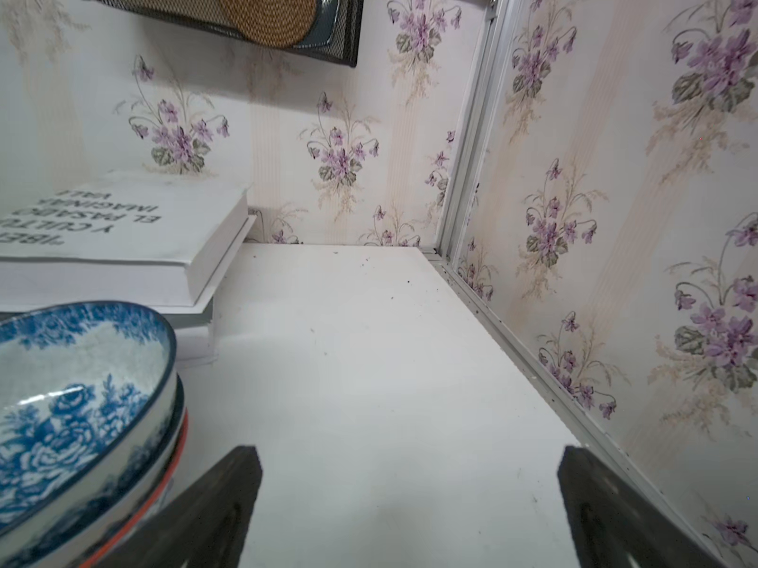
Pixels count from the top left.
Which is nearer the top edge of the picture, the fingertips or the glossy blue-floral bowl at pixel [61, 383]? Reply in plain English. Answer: The glossy blue-floral bowl at pixel [61, 383] is closer to the top edge than the fingertips.
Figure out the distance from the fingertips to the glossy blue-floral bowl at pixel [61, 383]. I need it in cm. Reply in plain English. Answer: 19.5cm.
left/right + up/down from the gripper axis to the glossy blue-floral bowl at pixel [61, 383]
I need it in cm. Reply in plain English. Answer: Move 18.2cm to the left and 3.2cm down.
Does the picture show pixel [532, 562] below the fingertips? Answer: Yes.
